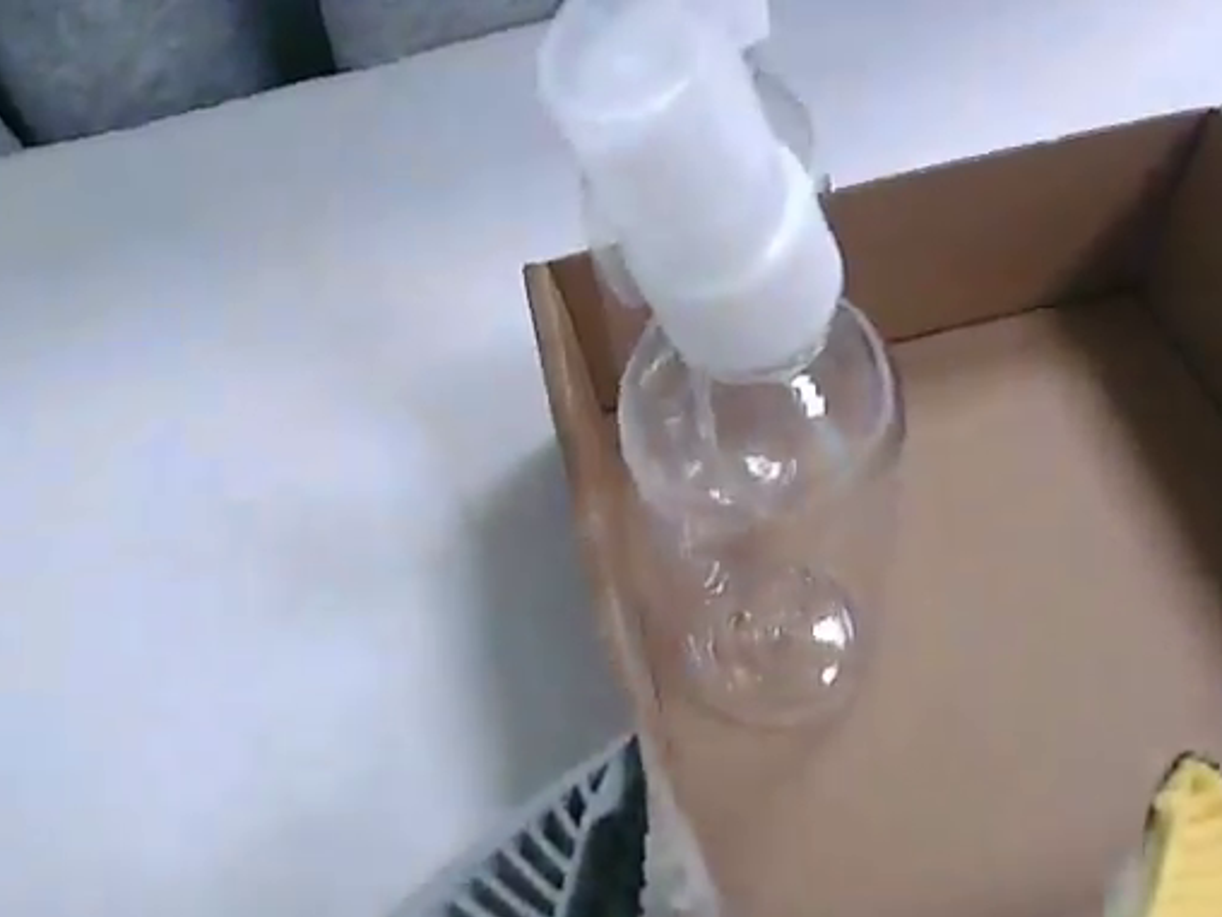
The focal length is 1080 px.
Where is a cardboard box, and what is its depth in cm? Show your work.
Pixel: (1196, 480)
Opposite edges: (958, 165), (1118, 862)
Size in pixels = sqrt((1118 - 958)^2 + (862 - 165)^2) = 715 px
Actual size: about 14.9 cm
Depth = focal length * actual size / size in pixels = 1080 * 14.9 / 715 = 22.5 cm
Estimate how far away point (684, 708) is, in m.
0.229
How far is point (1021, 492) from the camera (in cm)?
24.8
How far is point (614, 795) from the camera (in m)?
0.116
